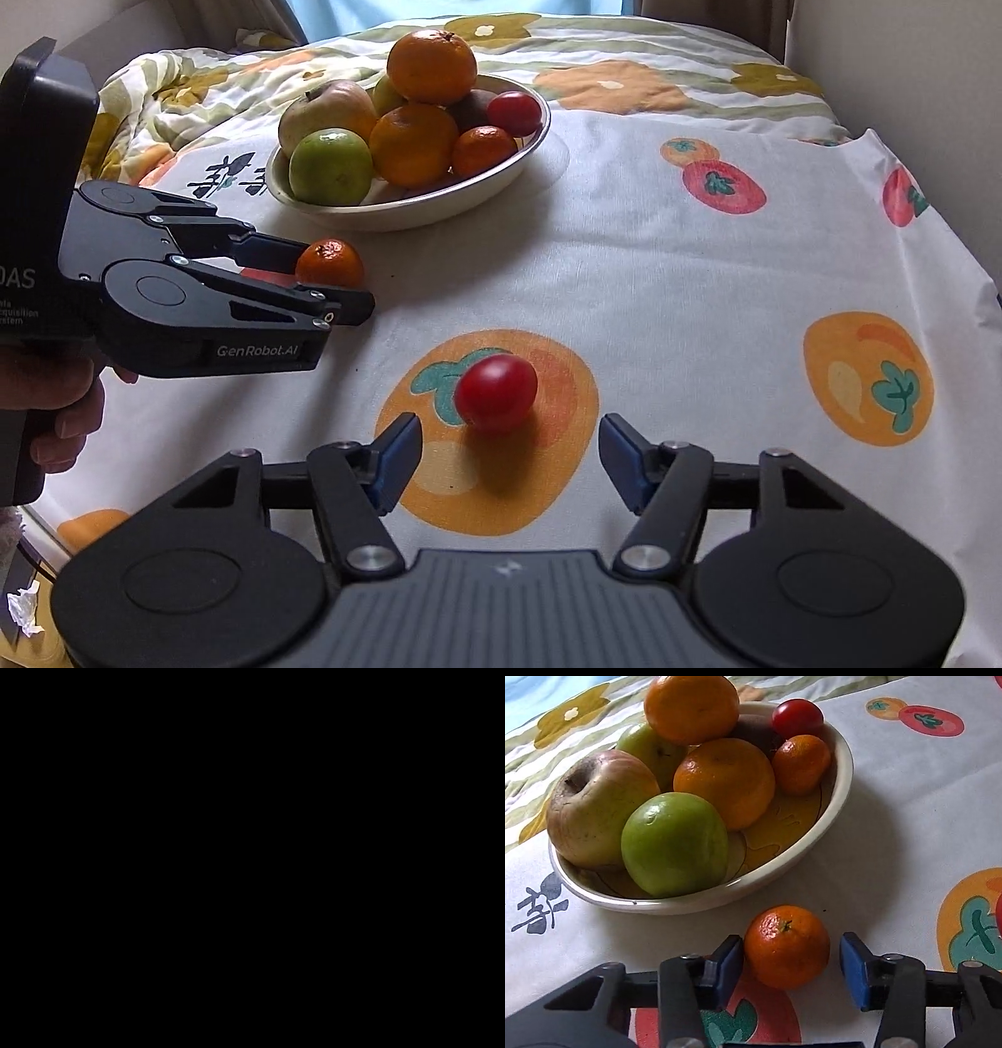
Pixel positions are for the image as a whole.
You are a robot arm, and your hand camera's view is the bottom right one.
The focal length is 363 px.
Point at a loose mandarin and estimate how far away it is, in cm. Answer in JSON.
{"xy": [787, 946], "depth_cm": 14.1}
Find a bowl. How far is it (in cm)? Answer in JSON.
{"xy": [836, 801], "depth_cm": 18.3}
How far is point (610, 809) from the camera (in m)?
0.167
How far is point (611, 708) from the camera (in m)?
0.848
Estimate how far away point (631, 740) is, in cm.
22.3
